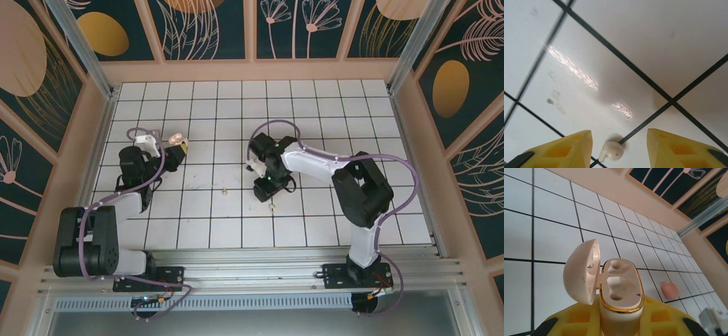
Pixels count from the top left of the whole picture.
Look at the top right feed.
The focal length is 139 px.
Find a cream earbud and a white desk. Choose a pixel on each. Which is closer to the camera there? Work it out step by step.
Cream earbud: pixel (612, 152), depth ~ 12.4 cm
White desk: pixel (644, 42), depth ~ 9.2 cm
Comparison: 9.2 < 12.4
Closer: white desk
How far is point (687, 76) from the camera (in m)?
0.095
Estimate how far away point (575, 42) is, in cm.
10.0
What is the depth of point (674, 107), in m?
0.106
